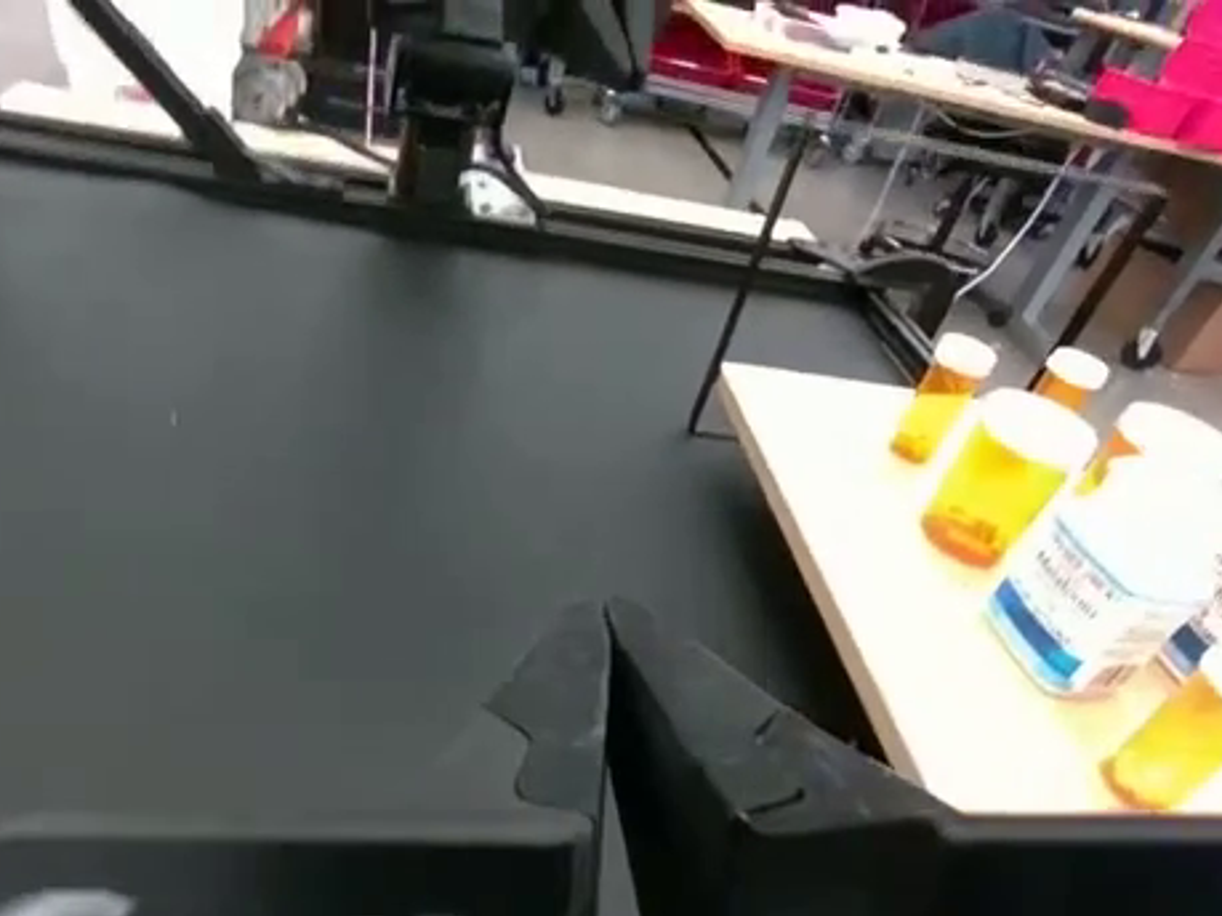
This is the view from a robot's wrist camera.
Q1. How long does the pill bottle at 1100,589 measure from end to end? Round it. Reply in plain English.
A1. I'd guess 0.09 m.

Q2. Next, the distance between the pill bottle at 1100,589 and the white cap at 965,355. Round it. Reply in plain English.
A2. approx 0.15 m

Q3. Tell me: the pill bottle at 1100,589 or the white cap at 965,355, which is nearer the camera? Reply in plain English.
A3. The pill bottle is nearer.

